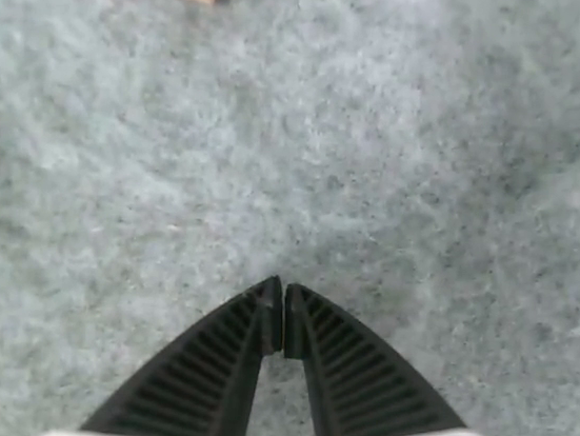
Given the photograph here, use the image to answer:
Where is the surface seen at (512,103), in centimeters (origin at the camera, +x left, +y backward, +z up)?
(-6.2, -13.3, 3.2)

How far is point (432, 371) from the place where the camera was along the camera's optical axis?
5.57 inches

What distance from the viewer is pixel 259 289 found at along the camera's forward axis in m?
0.119

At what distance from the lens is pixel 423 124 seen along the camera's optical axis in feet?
0.434

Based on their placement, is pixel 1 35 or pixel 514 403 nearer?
pixel 1 35

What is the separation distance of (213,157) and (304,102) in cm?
2.9

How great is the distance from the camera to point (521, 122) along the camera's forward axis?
134mm

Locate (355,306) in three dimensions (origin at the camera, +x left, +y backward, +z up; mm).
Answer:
(-19, -137, -25)

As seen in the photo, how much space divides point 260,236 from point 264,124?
0.031 meters

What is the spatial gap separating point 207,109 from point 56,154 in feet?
0.133

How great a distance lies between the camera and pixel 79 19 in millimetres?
123

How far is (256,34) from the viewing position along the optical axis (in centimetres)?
12.7

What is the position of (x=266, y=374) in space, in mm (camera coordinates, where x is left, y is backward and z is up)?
(6, -135, -44)

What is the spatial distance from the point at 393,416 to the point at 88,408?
0.090m

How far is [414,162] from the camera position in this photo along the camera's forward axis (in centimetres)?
13.3

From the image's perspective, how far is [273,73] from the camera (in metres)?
0.129

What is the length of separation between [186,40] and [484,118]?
3.30 inches

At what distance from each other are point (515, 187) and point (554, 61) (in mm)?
36

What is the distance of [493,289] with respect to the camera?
5.49 inches
